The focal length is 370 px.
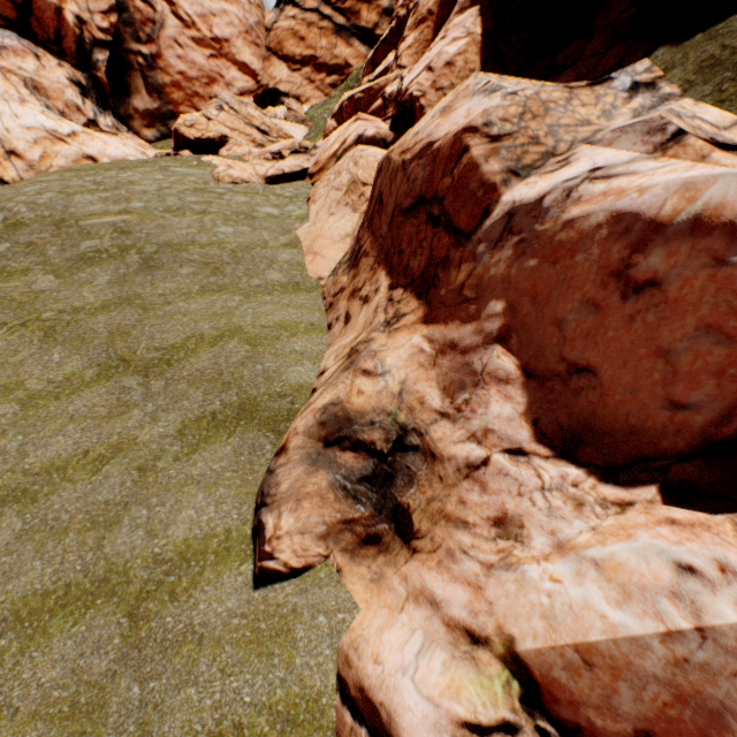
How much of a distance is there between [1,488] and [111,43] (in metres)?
37.3

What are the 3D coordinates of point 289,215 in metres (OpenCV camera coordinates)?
(-3.91, -7.56, 18.27)

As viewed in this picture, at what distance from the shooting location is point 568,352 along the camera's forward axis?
5.63 meters

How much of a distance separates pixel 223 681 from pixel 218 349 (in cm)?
772

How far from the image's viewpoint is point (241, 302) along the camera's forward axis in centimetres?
1272

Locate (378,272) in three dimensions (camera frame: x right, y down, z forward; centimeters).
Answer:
(26, -258, 991)

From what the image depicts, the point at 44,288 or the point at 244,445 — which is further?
the point at 44,288

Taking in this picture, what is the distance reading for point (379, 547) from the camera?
689 cm

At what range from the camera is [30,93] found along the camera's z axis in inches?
995

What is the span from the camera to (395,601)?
6191 mm

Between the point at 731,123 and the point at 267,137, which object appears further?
the point at 267,137

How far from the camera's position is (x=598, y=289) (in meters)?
5.14

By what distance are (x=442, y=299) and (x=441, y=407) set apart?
7.47 ft

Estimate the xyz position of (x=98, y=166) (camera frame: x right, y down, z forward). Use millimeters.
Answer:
(-16981, -12708, 23172)

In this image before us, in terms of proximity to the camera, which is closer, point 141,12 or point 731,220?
point 731,220

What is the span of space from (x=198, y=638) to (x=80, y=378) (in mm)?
8387

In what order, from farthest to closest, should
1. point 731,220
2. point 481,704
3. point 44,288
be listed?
1. point 44,288
2. point 481,704
3. point 731,220

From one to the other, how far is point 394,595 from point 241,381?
20.8 ft

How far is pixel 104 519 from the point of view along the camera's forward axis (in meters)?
7.93

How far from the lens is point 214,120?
88.5ft

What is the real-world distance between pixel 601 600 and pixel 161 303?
13.8m

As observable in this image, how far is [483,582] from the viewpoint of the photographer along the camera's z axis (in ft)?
17.6

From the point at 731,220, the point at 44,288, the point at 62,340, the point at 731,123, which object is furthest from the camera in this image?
the point at 44,288
